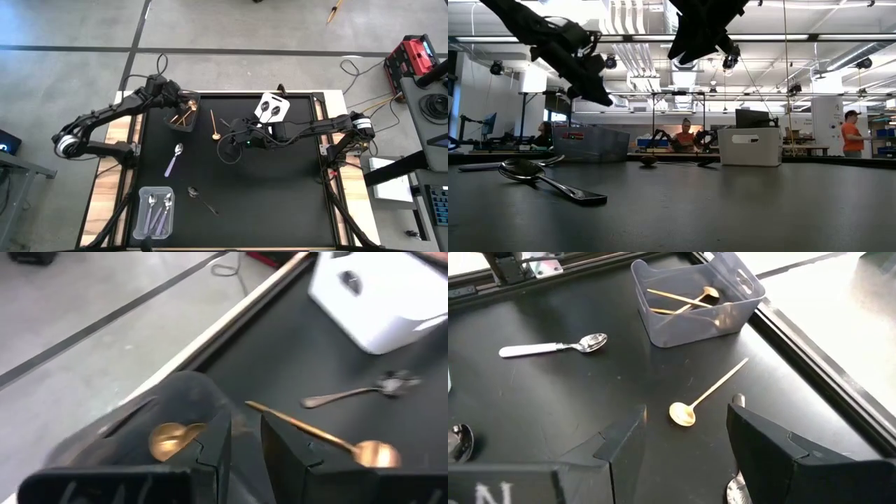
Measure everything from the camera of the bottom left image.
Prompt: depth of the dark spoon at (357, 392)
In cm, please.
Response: Approximately 30.8 centimeters.

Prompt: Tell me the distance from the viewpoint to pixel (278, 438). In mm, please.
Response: Approximately 84 millimeters.

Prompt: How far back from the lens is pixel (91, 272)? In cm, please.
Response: Approximately 170.9 centimeters.

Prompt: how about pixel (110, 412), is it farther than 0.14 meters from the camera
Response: Yep.

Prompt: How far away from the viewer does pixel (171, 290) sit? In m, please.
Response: Approximately 1.670 meters.

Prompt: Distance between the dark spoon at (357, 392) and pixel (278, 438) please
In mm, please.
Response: Approximately 275 millimeters.

